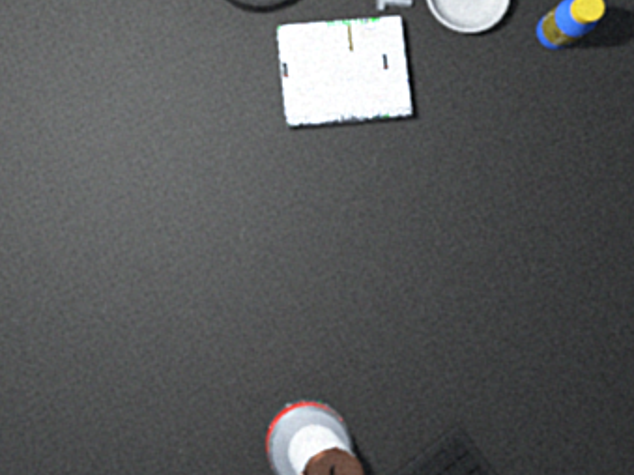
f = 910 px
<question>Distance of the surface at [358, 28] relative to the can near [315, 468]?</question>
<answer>~47.8 centimetres</answer>
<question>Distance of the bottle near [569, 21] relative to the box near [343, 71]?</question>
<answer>~24.2 centimetres</answer>
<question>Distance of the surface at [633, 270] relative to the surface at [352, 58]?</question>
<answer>~38.9 centimetres</answer>
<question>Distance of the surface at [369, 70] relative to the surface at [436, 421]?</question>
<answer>~38.8 centimetres</answer>
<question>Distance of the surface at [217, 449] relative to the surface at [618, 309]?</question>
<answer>~46.4 centimetres</answer>
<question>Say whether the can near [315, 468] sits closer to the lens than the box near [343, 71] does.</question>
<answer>yes</answer>
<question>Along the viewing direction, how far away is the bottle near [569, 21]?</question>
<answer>~97.7 centimetres</answer>
